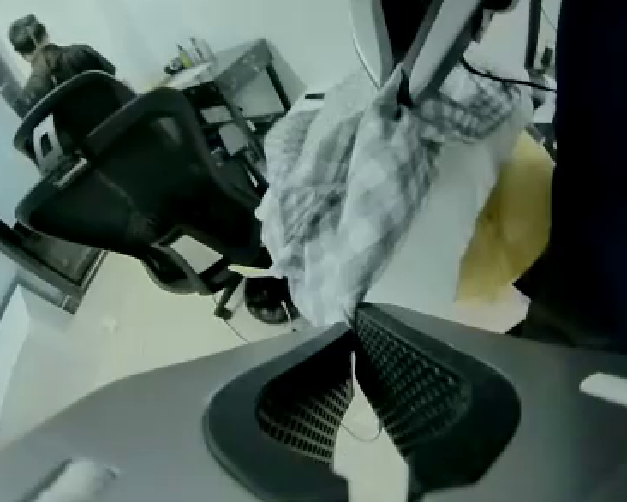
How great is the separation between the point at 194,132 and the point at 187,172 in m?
0.131

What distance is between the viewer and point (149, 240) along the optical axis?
78.4 centimetres

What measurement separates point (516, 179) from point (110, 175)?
34.52 inches

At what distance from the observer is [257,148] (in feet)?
4.508

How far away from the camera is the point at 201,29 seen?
46.97 inches

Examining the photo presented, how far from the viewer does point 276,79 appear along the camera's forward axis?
1.362 meters

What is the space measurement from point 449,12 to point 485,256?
402 mm

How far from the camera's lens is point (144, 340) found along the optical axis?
5.021ft

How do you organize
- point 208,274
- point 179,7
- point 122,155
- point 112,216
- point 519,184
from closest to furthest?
1. point 519,184
2. point 122,155
3. point 112,216
4. point 208,274
5. point 179,7

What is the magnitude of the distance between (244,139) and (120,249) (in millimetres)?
545

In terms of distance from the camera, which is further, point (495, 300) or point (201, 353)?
point (201, 353)

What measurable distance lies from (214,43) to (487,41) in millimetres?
1597

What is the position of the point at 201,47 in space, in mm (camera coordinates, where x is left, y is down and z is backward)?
(783, -1255, -1291)

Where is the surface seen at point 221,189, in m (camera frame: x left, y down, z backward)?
(0.274, -0.173, -0.741)

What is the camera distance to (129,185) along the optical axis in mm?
575

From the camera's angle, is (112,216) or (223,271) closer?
(112,216)

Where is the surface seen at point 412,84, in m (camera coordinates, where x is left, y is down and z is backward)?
(-0.052, -0.088, -0.113)

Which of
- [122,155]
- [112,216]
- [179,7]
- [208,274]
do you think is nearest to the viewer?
[122,155]

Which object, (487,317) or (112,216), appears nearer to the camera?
(112,216)

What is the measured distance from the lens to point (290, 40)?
1114 mm

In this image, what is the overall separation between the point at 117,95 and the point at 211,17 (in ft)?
4.072

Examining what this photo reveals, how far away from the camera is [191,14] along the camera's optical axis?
3.628 feet

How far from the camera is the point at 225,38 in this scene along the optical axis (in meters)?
1.210
